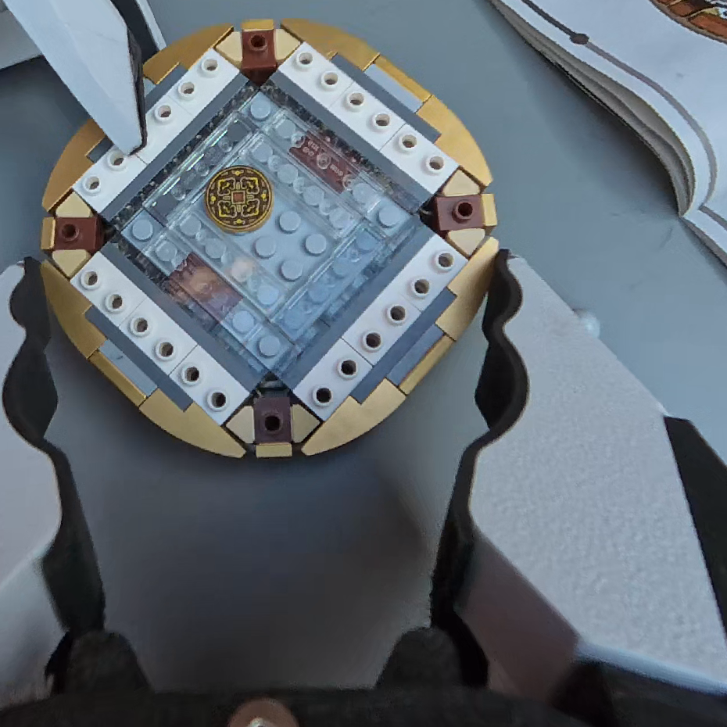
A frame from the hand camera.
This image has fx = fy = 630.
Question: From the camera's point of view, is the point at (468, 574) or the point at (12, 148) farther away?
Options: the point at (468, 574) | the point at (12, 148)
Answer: the point at (12, 148)

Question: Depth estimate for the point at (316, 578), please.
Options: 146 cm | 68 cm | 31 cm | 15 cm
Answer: 15 cm

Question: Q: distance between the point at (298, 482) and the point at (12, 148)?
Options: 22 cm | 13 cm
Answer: 13 cm

